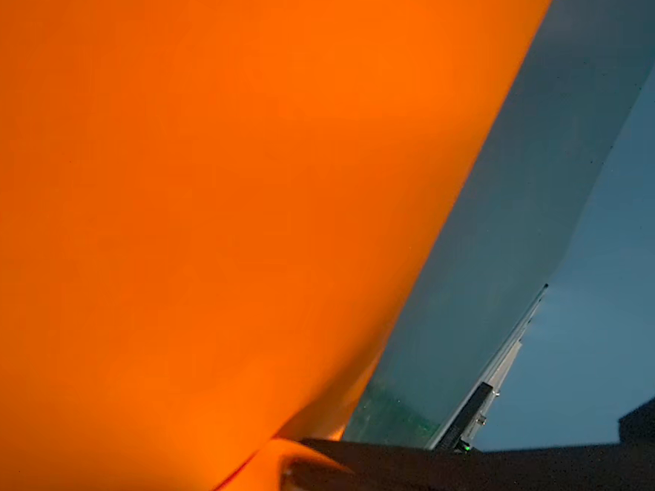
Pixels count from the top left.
<question>Give the 3D distance separating the spot at (383, 478) and the spot at (630, 161). Answer in a sentence.</question>
<answer>Going straight from the spot at (383, 478) to the spot at (630, 161) covers 21.0 in.</answer>
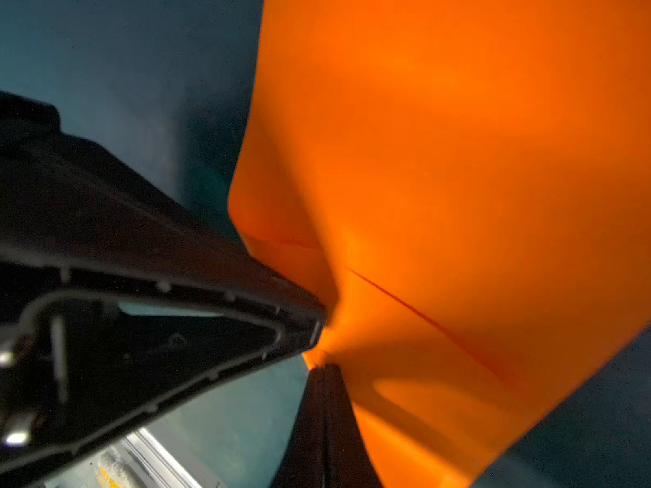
<question>Give the 3D distance separating the spot at (346, 210) and the spot at (269, 106). Answer in a sentence.</question>
<answer>Going straight from the spot at (346, 210) to the spot at (269, 106) covers 1.4 in.</answer>
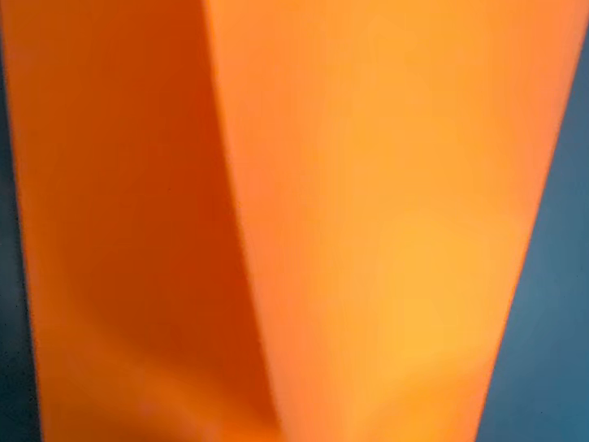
<question>Give the 3D distance separating the spot at (147, 262) and the spot at (83, 126). Answer in a sentence.</question>
<answer>Going straight from the spot at (147, 262) to the spot at (83, 126) covers 0.7 in.</answer>
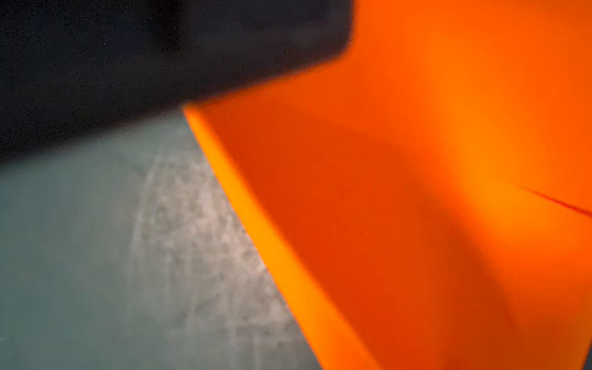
<question>Give the 3D distance separating the spot at (434, 3) and the spot at (253, 214). Answer in a sentence.</question>
<answer>Going straight from the spot at (434, 3) to the spot at (253, 214) covers 2.2 in.</answer>
